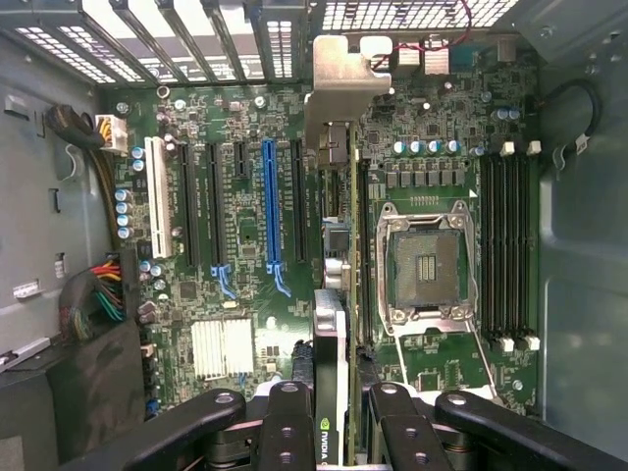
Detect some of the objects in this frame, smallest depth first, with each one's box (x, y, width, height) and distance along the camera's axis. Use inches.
1. multicolored cable bundle: [98, 119, 15, 25], 10.0 in
2. multicolored cable bundle: [90, 259, 34, 62], 10.1 in
3. white PCI slot: [145, 136, 28, 122], 10.7 in
4. black RAM slot: [234, 142, 15, 37], 11.0 in
5. black PCIe slot: [290, 140, 17, 122], 11.1 in
6. black PCIe slot: [178, 144, 22, 124], 11.1 in
7. black RAM slot: [205, 143, 22, 124], 11.1 in
8. blue PCIe slot: [262, 139, 29, 158], 11.2 in
9. green motherboard: [108, 51, 430, 362], 11.5 in
10. black RAM slot: [480, 159, 13, 179], 11.5 in
11. black PCIe slot: [357, 161, 16, 184], 11.6 in

